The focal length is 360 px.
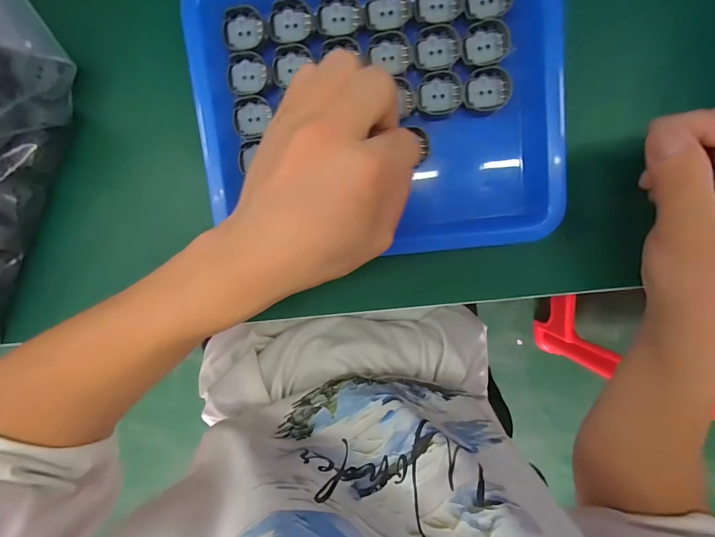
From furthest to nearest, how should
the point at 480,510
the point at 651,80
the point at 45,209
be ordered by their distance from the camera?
1. the point at 651,80
2. the point at 45,209
3. the point at 480,510

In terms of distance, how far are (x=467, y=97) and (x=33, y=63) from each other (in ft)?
0.883

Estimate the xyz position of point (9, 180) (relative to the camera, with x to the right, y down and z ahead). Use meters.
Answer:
(-0.221, -0.056, 0.226)

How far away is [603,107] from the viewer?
12.78 inches

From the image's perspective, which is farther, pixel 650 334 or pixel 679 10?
pixel 679 10

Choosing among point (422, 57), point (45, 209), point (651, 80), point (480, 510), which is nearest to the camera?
point (480, 510)

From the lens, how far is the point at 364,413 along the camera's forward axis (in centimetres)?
28.4

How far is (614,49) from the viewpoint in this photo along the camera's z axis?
12.13 inches

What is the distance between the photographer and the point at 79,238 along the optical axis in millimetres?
267

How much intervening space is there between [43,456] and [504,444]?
0.296 metres

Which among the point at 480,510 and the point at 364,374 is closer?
the point at 480,510

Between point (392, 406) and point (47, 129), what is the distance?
303 mm

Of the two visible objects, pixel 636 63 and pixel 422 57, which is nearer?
pixel 422 57

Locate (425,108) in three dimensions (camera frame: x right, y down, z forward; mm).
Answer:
(43, -103, 229)

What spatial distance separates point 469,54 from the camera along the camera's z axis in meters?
0.223

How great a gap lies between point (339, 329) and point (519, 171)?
0.737ft

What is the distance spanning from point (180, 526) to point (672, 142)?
350mm

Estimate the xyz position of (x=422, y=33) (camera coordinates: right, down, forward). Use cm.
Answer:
(4.0, -14.6, 22.2)

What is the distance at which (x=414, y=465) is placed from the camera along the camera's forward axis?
9.37 inches

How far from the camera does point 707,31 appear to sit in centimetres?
25.4

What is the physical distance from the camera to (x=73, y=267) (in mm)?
271

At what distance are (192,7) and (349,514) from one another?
12.16 inches

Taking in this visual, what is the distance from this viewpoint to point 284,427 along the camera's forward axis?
29.9cm
